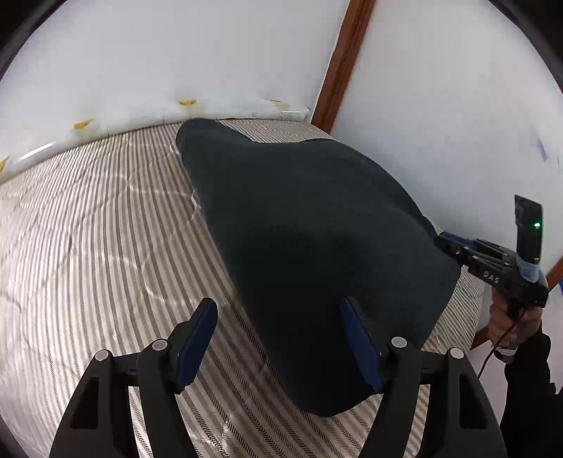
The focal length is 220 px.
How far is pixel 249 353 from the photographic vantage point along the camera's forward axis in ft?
0.460

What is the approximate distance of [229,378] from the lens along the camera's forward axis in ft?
0.408

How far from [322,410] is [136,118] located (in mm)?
516

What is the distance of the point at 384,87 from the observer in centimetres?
44.6

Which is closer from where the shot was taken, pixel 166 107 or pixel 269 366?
pixel 269 366

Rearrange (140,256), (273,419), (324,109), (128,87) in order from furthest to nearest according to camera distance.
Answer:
1. (324,109)
2. (128,87)
3. (140,256)
4. (273,419)

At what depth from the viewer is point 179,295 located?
0.508 feet

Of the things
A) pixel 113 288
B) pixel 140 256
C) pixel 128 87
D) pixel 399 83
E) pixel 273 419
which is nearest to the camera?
pixel 273 419

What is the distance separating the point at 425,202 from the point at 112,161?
2.306 feet

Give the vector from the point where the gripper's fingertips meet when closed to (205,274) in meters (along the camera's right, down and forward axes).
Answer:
(-0.062, -0.007, 0.043)

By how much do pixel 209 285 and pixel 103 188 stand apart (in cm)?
20.8

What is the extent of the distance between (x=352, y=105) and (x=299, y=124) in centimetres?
20.5

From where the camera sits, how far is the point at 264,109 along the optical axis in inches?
18.67

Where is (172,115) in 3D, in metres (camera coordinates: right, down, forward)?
(-0.224, -0.268, 0.356)

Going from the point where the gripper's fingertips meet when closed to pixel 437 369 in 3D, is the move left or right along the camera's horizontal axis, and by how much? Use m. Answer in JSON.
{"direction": "right", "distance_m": 0.062}

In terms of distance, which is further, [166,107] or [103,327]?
[166,107]

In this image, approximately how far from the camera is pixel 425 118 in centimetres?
39.5

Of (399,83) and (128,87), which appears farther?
(399,83)

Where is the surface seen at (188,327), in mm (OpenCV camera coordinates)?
(-40, 38, 84)

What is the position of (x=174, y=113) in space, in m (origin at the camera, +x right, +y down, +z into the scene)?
(-0.222, -0.271, 0.357)

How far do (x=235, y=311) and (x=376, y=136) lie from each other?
0.615 meters

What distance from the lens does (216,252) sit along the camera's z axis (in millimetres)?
192

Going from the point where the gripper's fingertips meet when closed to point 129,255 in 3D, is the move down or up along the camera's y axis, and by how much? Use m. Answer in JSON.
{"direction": "up", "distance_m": 0.023}

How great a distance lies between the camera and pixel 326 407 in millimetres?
90

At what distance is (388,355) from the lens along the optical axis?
0.066m

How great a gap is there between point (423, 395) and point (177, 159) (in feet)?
1.422

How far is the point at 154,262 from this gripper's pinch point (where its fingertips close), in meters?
0.116
